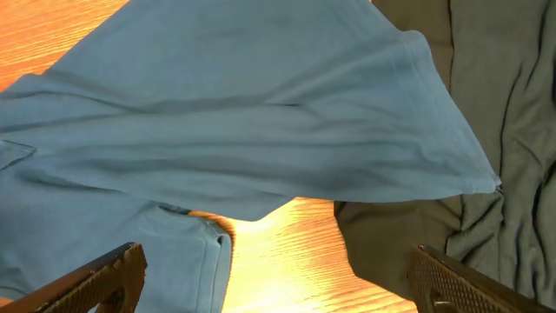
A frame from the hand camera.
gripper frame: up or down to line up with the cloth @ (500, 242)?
down
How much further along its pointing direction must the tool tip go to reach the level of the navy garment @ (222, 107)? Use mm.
about 274 millimetres
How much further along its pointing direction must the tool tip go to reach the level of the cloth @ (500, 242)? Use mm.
about 161 millimetres
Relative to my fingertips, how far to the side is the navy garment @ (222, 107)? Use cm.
left 6.8 centimetres
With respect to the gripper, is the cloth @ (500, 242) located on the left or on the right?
right
